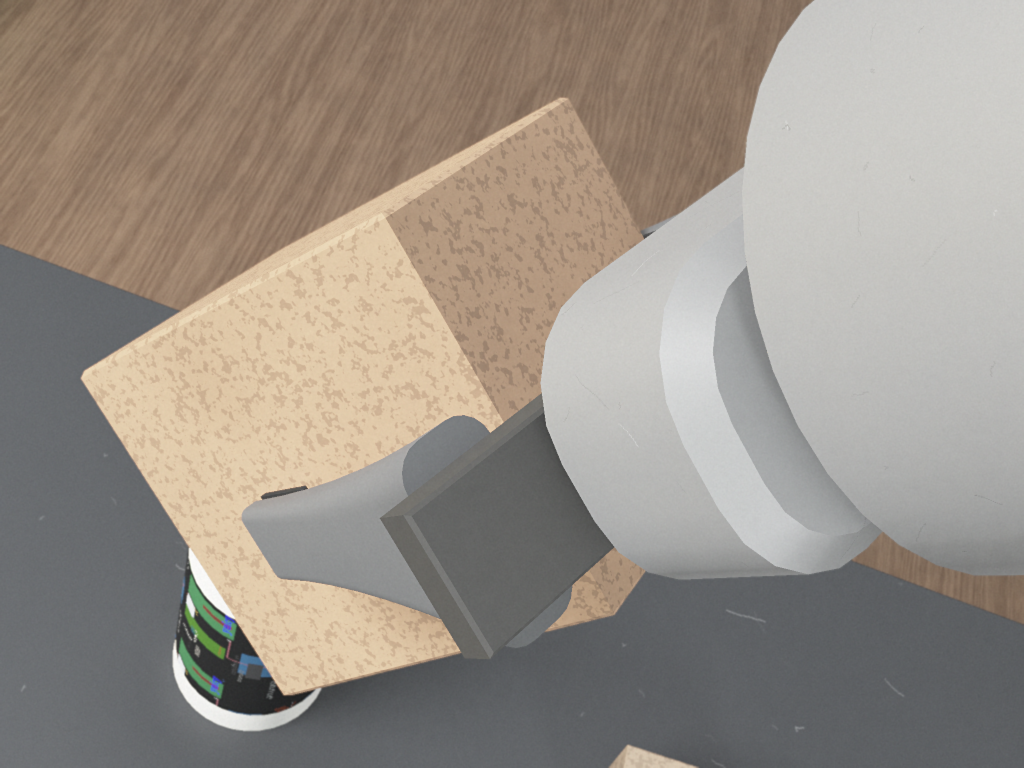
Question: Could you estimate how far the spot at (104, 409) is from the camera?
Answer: In camera coordinates, the spot at (104, 409) has a depth of 24.3 cm.

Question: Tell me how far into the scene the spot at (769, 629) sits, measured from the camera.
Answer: The distance between the camera and the spot at (769, 629) comes out to 63.9 cm.

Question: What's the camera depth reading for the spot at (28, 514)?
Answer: From the viewpoint of this photo, the spot at (28, 514) is 58.1 cm away.

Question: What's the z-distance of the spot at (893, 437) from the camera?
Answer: In camera coordinates, the spot at (893, 437) has a depth of 12.8 cm.

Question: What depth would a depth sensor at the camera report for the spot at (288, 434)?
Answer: The spot at (288, 434) is at a depth of 22.5 cm.

